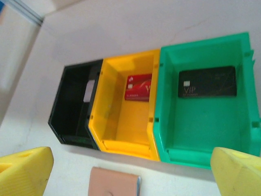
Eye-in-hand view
Question: State the distance between the gripper fingertips and the card holder at (116,182). Measure in millimeters. Roughly is fine.
Answer: 231

Question: Identify whether the black bin at (71,110) is left or right of the gripper in the image.
Answer: left

Question: Check the distance from my fingertips to the green bin at (195,135). Measure in millimeters. Roughly is fine.
Answer: 204

Question: In the photo, does the black VIP card at (207,82) appear to the left of the hand?
Answer: No

Question: What distance separates the yellow bin at (122,135) from the camera? Measure in millimeters. Roughly is fine.
Answer: 331

Question: With a tolerance of 30 mm, is the gripper pointed at the dark red credit card at (138,86)?
Answer: No

